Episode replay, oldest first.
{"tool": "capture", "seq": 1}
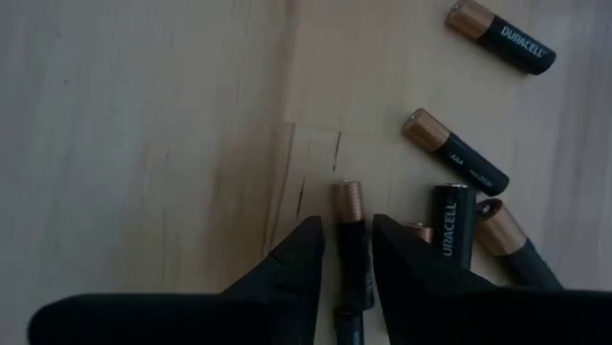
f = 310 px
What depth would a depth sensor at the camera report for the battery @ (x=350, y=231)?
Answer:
105mm
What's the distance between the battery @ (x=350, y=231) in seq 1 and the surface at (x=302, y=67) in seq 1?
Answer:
58mm
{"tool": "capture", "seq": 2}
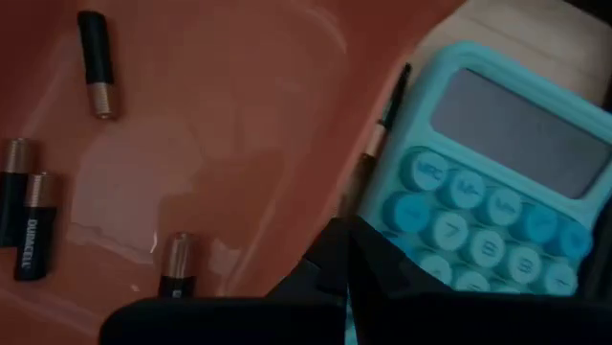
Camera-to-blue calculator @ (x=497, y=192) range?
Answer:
135mm
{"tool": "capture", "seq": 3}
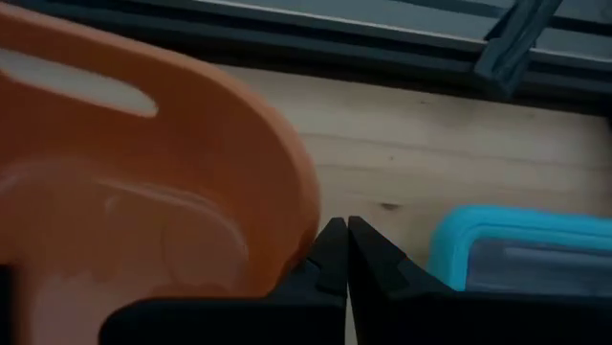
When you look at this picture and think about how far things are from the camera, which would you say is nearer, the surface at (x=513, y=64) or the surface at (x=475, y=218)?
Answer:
the surface at (x=475, y=218)
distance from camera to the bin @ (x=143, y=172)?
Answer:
125mm
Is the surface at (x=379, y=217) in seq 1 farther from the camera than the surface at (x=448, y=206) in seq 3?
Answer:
no
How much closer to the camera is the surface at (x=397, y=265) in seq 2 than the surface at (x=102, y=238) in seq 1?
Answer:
27mm
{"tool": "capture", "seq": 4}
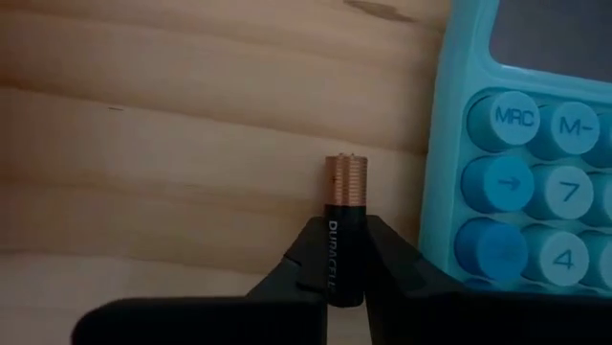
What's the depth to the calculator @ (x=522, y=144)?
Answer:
88mm
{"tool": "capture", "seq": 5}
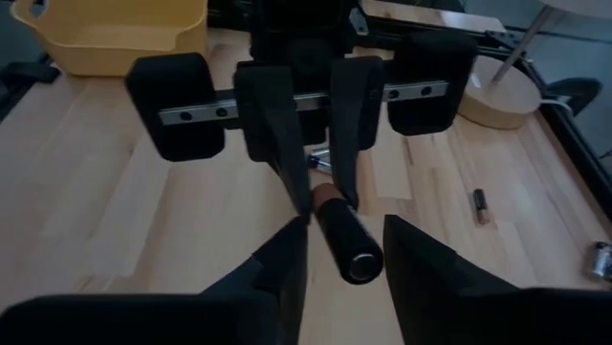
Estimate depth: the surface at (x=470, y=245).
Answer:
331mm
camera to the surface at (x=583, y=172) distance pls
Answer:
415mm
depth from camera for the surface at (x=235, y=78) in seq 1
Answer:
103mm
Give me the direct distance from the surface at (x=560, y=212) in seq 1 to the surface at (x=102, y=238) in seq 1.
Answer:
167mm
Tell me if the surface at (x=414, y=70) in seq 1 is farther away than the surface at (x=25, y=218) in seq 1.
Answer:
yes
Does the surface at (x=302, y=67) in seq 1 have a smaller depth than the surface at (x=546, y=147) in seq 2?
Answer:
yes
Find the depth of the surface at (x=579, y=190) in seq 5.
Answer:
401mm
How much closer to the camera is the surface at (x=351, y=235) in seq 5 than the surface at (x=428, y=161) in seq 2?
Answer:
38mm
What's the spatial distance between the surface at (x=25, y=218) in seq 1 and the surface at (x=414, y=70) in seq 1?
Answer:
135mm
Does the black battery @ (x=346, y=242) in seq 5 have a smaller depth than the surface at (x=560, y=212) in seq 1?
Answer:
yes
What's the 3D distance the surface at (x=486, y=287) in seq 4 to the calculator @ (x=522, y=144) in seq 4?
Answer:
42mm
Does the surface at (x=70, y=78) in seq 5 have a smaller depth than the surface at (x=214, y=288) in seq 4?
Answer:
no
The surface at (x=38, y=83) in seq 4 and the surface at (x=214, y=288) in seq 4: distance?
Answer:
85mm
